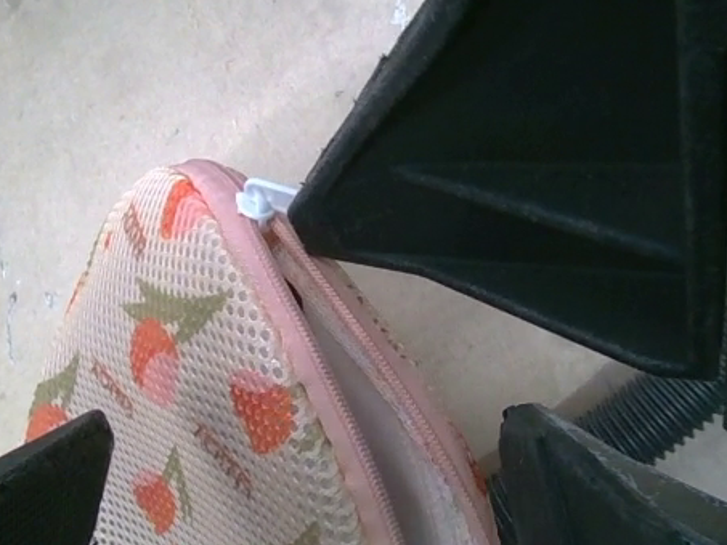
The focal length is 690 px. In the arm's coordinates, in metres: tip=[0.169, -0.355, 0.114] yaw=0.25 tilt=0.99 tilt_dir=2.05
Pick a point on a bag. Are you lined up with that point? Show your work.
Bag: at (297, 542)
Spot straight below the gripper: (316, 421)
Offset right in the picture ≈ -0.003 m
Offset up in the picture ≈ -0.025 m
Picture right, in the arm's axes = (cos(yaw), sin(yaw)) = (cos(0.25), sin(0.25)) = (0.969, 0.247)
Picture up, in the arm's axes = (-sin(yaw), cos(yaw)) = (-0.247, 0.969)
Move = offset right × picture right + offset up × picture up = -0.003 × (0.969, 0.247) + (-0.025) × (-0.247, 0.969) = (0.003, -0.025) m
New position = tip + move = (0.169, -0.355) + (0.003, -0.025) = (0.172, -0.380) m
Length of the move = √(0.003² + (-0.025)²) = 0.025 m
Lined up (within 0.02 m)? 0.025 ≥ 0.02, so no
